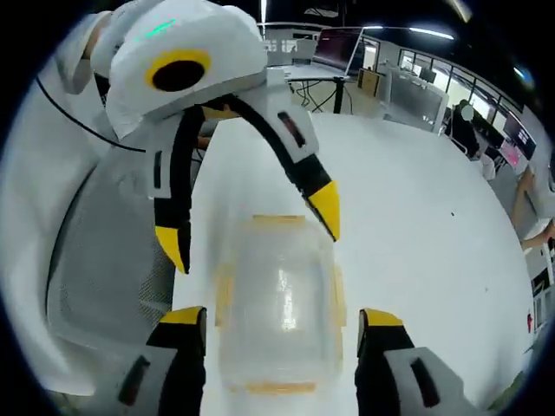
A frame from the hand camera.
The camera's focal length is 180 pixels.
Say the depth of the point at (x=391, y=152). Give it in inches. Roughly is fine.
about 17 inches
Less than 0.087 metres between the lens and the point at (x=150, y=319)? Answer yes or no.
no
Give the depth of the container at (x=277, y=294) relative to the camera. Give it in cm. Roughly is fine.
about 22 centimetres
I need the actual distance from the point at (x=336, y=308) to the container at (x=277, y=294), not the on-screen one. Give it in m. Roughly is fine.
about 0.08 metres
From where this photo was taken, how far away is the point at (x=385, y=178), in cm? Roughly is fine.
about 36 centimetres
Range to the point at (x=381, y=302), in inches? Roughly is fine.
about 8 inches
